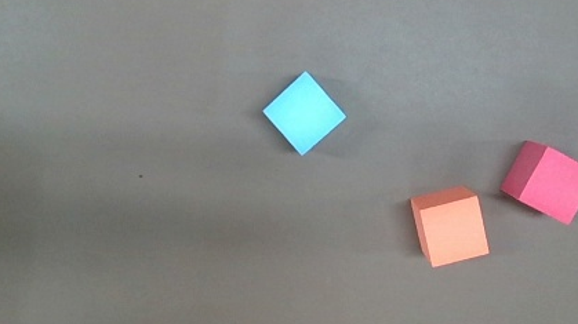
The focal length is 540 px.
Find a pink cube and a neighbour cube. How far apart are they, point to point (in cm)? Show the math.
Pink cube: at (545, 179), depth ≈ 53.8 cm
Neighbour cube: at (450, 225), depth ≈ 54.0 cm
Difference across the image ≈ 10.7 cm
Depth difference = 54.0 - 53.8 = 0.2 cm
Straight-line distance = sqrt(difference across the image^2 + depth difference^2) = sqrt(10.7^2 + 0.2^2) = 10.7 cm
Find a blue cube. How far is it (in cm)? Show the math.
Pixel: (304, 113)
Opposite edges: (281, 133), (326, 94)
Apparent span = sqrt((326 - 281)^2 + (133 - 94)^2) = 60 px
Physical span ≈ 5.9 cm
Depth = focal length * physical span / apparent span = 540 * 5.9 / 60 = 53.1 cm
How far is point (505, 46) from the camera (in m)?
0.578
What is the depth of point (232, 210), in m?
0.597
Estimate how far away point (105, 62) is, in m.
0.576
